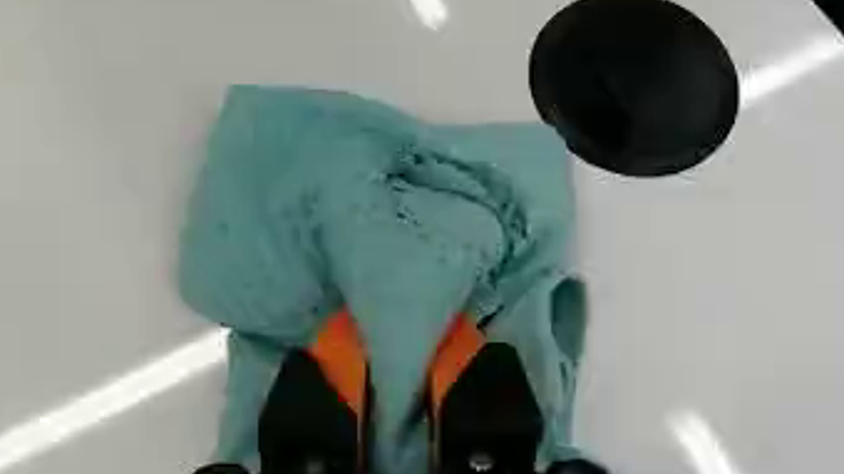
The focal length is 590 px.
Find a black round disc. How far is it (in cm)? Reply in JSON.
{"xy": [634, 80], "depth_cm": 25.6}
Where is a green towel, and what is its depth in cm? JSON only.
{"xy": [336, 202], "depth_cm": 18.9}
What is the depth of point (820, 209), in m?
0.241
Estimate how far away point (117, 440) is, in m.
0.210
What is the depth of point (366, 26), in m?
0.264
